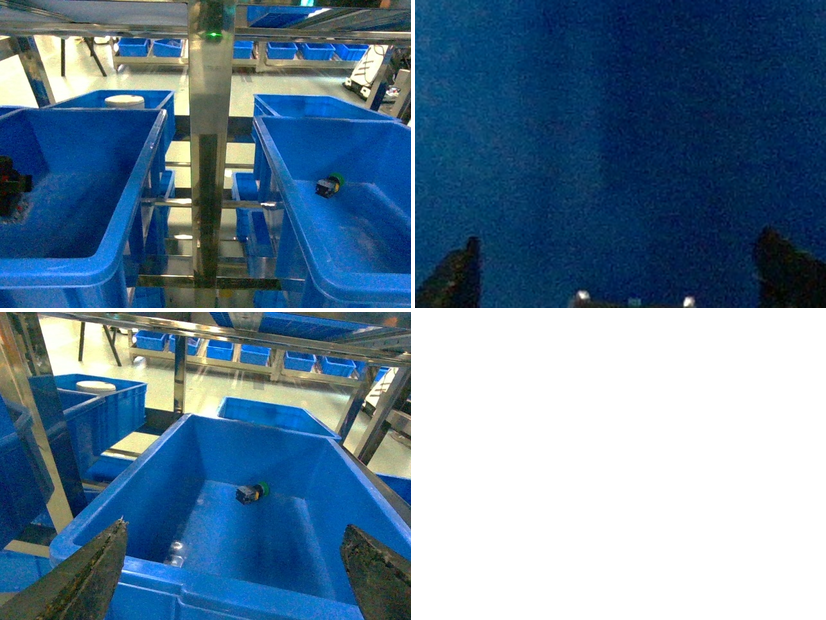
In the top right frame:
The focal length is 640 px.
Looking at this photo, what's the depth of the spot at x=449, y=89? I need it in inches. 12.4 in
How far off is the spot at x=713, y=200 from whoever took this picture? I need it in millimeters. 293 mm
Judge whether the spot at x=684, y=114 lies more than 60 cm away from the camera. no
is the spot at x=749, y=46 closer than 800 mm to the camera yes
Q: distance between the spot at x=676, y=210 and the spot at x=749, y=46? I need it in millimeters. 101 mm
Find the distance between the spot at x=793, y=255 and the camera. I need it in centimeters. 9.5 cm
